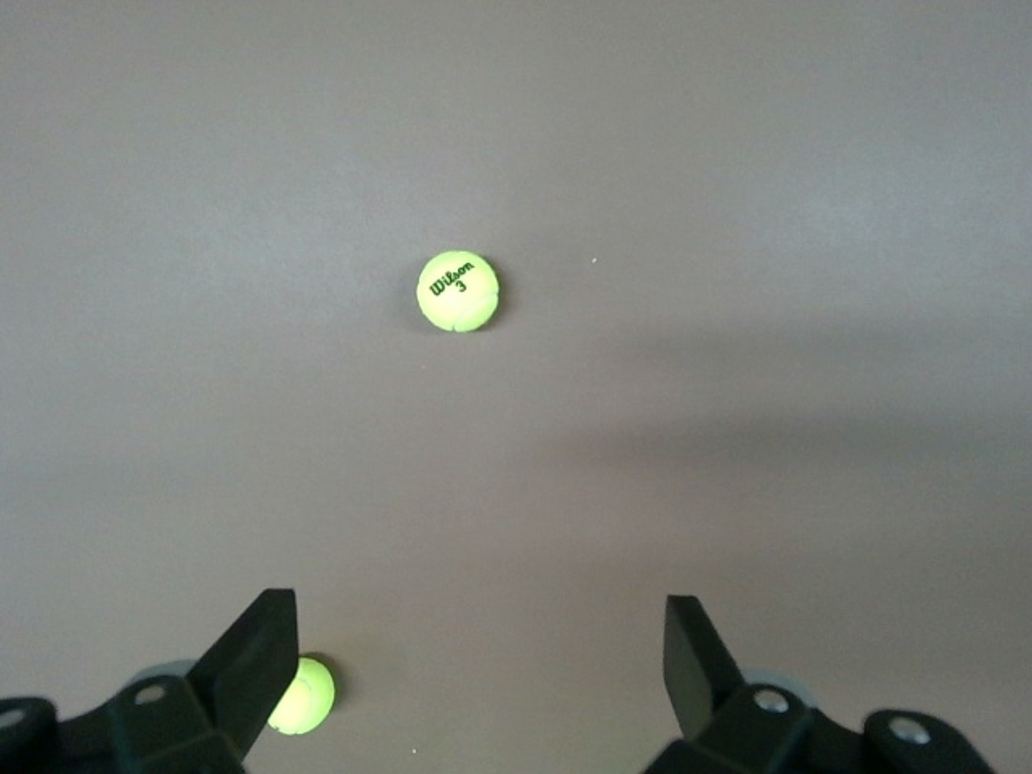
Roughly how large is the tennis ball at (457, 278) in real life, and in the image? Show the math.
True span ≈ 6.6 cm
Edge pixels: (457, 250), (457, 331)
Apparent span = 331 - 250 = 81 px
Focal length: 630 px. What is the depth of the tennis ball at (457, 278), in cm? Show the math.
Distance from the camera = focal length × true span / apparent span = 630 × 6.6 / 81 = 51.3 cm
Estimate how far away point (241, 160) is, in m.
0.55
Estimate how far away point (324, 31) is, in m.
0.53
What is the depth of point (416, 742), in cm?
64.4
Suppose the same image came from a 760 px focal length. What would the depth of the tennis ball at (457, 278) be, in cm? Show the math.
Distance from the camera = focal length × true span / apparent span = 760 × 6.6 / 81 = 61.9 cm
